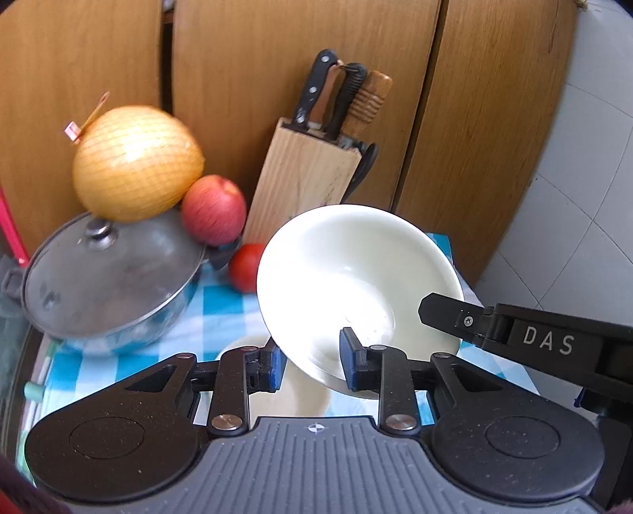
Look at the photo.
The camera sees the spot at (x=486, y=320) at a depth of 14.1cm.
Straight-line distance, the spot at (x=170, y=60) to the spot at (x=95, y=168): 19.1cm.
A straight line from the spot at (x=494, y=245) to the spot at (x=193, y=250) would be 70.7cm long.
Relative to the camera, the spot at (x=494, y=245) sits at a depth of 67.7cm.
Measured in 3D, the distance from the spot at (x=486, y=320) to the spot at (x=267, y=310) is 11.6cm.
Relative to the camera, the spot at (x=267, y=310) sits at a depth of 12.9cm.
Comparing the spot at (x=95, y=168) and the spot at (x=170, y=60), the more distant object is the spot at (x=170, y=60).
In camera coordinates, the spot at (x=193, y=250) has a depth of 32.5cm.
